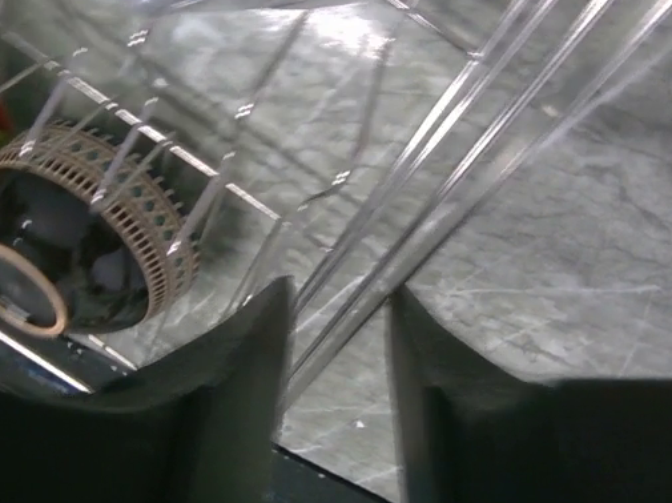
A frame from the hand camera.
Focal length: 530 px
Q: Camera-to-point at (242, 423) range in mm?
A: 82 mm
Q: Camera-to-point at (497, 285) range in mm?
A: 252 mm
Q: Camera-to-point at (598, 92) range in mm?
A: 185 mm
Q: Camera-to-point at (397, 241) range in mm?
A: 258 mm
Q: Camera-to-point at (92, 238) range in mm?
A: 225 mm
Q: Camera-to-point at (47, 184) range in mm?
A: 222 mm
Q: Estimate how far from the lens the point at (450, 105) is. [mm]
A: 208 mm
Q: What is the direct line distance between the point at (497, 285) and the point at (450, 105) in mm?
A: 93 mm
